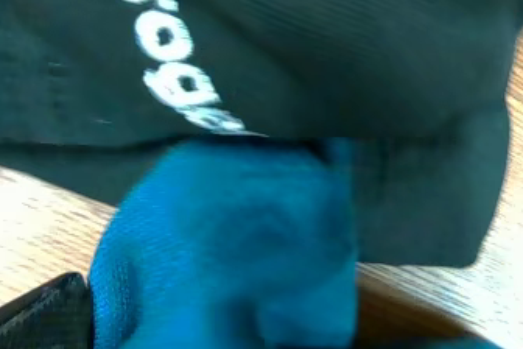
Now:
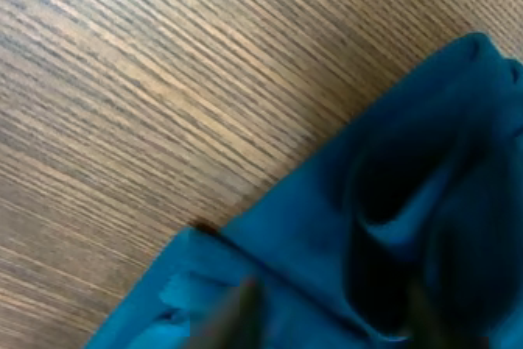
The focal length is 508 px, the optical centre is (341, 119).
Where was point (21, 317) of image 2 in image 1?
out of view
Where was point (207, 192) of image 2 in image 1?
out of view
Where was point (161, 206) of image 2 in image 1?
out of view
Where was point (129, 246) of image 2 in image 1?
out of view
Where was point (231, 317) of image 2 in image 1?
on the gripper
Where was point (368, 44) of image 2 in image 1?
out of view
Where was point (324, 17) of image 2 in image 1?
out of view
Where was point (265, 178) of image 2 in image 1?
out of view
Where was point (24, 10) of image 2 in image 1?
out of view
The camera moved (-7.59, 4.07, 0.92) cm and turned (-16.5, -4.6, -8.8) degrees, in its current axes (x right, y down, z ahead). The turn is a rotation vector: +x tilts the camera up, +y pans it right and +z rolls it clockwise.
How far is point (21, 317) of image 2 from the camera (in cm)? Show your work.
In image 1: out of view, so can't triangulate
Depth ~ 16.9 cm
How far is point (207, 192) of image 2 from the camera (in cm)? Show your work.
In image 1: out of view, so can't triangulate
Depth ~ 16.6 cm
